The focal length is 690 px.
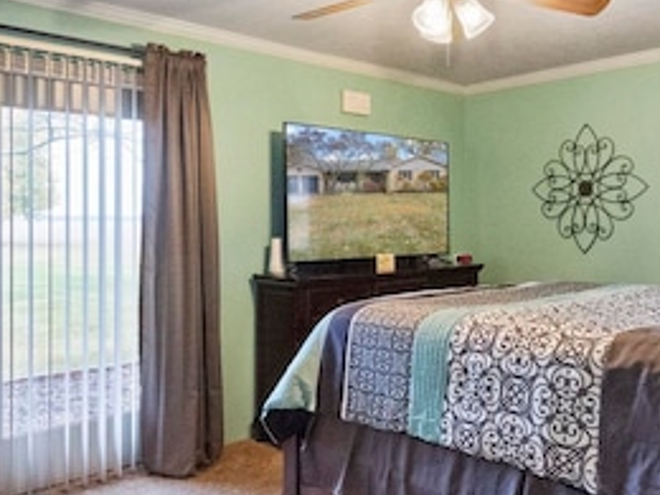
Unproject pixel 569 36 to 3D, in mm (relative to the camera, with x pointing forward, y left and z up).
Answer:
(3903, -1426, 1243)

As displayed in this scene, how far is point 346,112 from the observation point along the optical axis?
4.71m

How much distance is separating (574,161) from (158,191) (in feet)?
9.18

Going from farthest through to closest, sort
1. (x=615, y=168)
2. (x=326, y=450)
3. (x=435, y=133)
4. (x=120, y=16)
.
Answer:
(x=435, y=133), (x=615, y=168), (x=120, y=16), (x=326, y=450)

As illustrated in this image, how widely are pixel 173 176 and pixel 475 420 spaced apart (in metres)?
2.24

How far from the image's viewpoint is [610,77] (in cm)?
445

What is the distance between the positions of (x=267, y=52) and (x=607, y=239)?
256cm

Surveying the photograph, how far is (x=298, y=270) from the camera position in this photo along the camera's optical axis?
4.23 m

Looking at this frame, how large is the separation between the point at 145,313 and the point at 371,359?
5.51 ft

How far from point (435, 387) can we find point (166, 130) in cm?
219

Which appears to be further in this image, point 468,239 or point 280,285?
point 468,239

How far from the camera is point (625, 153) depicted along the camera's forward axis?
14.4 feet

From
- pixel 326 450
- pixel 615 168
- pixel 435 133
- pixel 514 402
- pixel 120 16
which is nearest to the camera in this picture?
pixel 514 402

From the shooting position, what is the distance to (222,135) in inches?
163

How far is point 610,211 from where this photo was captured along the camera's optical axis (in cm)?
451

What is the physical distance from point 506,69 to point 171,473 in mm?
3373

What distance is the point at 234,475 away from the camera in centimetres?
370

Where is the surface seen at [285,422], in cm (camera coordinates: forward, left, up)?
(274, 15, -68)

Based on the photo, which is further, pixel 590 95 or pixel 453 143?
pixel 453 143

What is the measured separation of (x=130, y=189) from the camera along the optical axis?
375cm

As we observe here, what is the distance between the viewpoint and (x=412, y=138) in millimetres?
4973

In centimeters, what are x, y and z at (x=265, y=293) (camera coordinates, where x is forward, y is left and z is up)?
(424, 36, -27)

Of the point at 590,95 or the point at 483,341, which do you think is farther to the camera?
the point at 590,95
